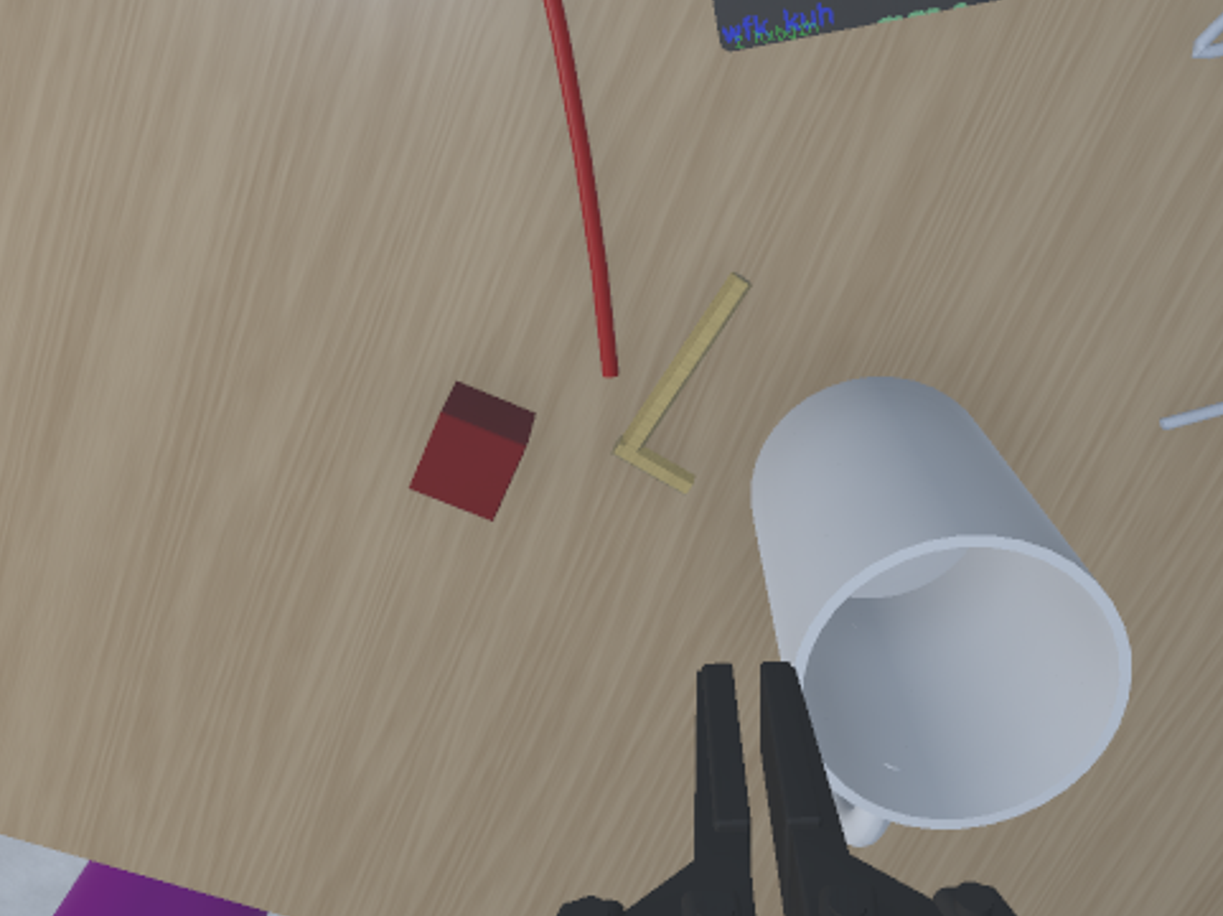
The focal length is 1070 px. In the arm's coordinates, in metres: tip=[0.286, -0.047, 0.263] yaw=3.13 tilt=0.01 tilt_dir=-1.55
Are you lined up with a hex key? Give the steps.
Hex key: pixel (675, 385)
Where the gripper would land: (700, 362)
Gap right in the picture ≈ -0.008 m
Gap up in the picture ≈ -0.005 m
Picture right, in the arm's axes = (cos(yaw), sin(yaw)) = (cos(3.13), sin(3.13)) = (-1.000, 0.012)
Picture up, in the arm's axes = (-sin(yaw), cos(yaw)) = (-0.012, -1.000)
Move = gap right × picture right + gap up × picture up = -0.008 × (-1.000, 0.012) + (-0.005) × (-0.012, -1.000) = (0.008, 0.005) m
Target = tip + move = (0.286, -0.047) + (0.008, 0.005) = (0.294, -0.042) m
Length of the move = √(0.008² + 0.005²) = 0.009 m
Lined up (within 0.02 m)? 0.009 < 0.02, so yes
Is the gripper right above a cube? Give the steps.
Cube: pixel (474, 451)
Where the gripper would land: (700, 362)
Gap right in the picture ≈ -0.070 m
Gap up in the picture ≈ -0.017 m
Picture right, in the arm's axes = (cos(yaw), sin(yaw)) = (cos(3.13), sin(3.13)) = (-1.000, 0.012)
Picture up, in the arm's axes = (-sin(yaw), cos(yaw)) = (-0.012, -1.000)
Move = gap right × picture right + gap up × picture up = -0.070 × (-1.000, 0.012) + (-0.017) × (-0.012, -1.000) = (0.070, 0.016) m
Target = tip + move = (0.286, -0.047) + (0.070, 0.016) = (0.356, -0.031) m
Length of the move = √(0.070² + 0.016²) = 0.072 m
Lined up (within 0.02 m)? 0.072 ≥ 0.02, so no
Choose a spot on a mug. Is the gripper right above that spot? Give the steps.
Mug: pixel (936, 637)
Where the gripper would land: (700, 362)
Gap right in the picture ≈ 0.073 m
Gap up in the picture ≈ -0.083 m
Picture right, in the arm's axes = (cos(yaw), sin(yaw)) = (cos(3.13), sin(3.13)) = (-1.000, 0.012)
Picture up, in the arm's axes = (-sin(yaw), cos(yaw)) = (-0.012, -1.000)
Move = gap right × picture right + gap up × picture up = 0.073 × (-1.000, 0.012) + (-0.083) × (-0.012, -1.000) = (-0.072, 0.084) m
Target = tip + move = (0.286, -0.047) + (-0.072, 0.084) = (0.214, 0.037) m
Length of the move = √((-0.072)² + 0.084²) = 0.111 m
Lined up (within 0.02 m)? 0.111 ≥ 0.02, so no
